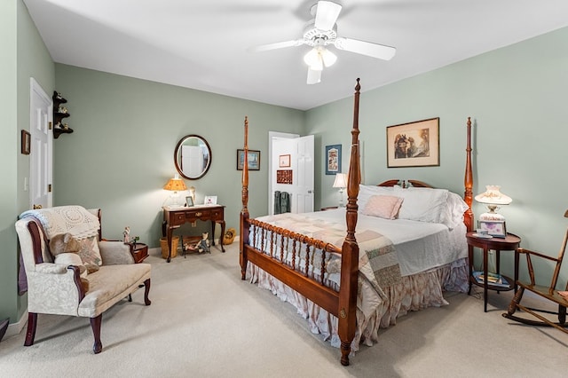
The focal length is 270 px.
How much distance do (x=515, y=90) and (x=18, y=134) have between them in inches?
189

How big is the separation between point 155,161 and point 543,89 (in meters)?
4.98

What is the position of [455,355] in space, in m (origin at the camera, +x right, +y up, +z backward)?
(1.25, -1.21, -1.96)

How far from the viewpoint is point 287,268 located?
254 centimetres

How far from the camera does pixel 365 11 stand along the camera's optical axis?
2396 millimetres

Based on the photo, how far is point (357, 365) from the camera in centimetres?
186

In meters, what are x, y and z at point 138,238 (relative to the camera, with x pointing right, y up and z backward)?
(-2.01, -0.68, -3.72)

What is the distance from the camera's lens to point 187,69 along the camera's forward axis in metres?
3.74

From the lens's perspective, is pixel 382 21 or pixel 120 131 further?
pixel 120 131

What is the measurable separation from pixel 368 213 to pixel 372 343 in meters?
1.81

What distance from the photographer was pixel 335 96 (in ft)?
16.2

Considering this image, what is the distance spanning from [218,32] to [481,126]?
126 inches

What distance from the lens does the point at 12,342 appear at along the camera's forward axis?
2.06m

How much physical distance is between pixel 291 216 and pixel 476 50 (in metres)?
2.91

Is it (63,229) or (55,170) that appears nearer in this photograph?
(63,229)

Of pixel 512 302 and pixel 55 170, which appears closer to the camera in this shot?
pixel 512 302

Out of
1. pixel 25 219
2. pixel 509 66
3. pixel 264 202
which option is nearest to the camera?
pixel 25 219

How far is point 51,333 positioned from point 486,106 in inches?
193

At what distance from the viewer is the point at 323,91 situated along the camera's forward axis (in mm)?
4676

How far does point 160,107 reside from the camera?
4285 millimetres

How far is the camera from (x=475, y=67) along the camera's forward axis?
10.8ft

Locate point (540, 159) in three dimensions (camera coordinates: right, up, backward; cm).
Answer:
(268, 31, -282)

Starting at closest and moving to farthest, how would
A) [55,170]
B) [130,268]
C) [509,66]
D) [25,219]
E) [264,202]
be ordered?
[25,219] → [130,268] → [509,66] → [55,170] → [264,202]
